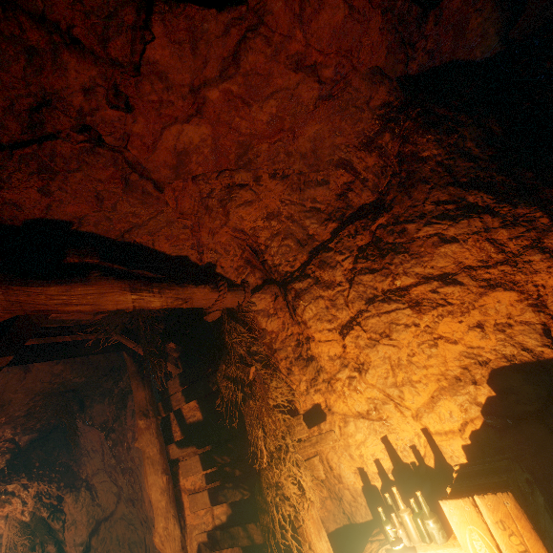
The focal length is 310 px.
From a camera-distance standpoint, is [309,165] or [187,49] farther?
[309,165]

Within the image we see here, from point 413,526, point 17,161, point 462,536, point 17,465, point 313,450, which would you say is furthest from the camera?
point 17,465

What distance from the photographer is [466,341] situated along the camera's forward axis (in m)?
3.13

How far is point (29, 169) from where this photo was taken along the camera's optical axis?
233 centimetres

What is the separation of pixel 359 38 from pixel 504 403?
11.8ft

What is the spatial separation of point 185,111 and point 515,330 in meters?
3.55

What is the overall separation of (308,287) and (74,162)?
2.67 m

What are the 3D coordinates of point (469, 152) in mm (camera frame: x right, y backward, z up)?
(1982, -3016, 1277)

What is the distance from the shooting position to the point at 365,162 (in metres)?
3.54

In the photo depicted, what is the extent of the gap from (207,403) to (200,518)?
1.68 meters

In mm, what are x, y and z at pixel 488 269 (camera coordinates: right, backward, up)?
(2112, -2961, 70)

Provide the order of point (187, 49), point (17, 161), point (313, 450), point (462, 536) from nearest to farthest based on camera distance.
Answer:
1. point (187, 49)
2. point (17, 161)
3. point (462, 536)
4. point (313, 450)

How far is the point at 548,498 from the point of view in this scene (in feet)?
9.08

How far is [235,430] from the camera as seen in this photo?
179 inches

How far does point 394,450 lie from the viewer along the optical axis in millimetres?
3743

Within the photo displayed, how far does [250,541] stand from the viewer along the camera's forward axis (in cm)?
425

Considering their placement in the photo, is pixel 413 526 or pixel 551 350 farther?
pixel 413 526

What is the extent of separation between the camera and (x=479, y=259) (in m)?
2.98

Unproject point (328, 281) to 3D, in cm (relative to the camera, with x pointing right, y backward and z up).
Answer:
(67, -391, -6)

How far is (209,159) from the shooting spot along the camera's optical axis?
296 cm

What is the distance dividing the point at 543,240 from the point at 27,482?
10495 millimetres

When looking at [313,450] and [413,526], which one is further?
[313,450]

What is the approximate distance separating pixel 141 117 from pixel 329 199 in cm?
228
